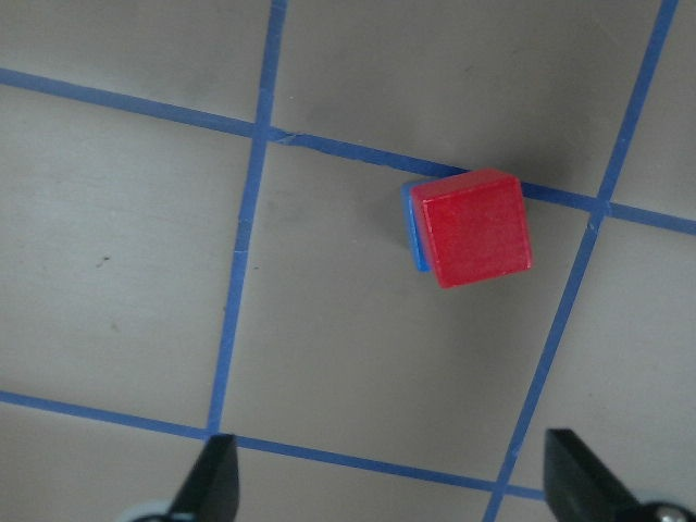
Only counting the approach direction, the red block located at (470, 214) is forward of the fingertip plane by 105 mm.
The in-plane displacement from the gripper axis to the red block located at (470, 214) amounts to 49 mm right and 73 mm up.
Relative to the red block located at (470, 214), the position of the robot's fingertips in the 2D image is lower.
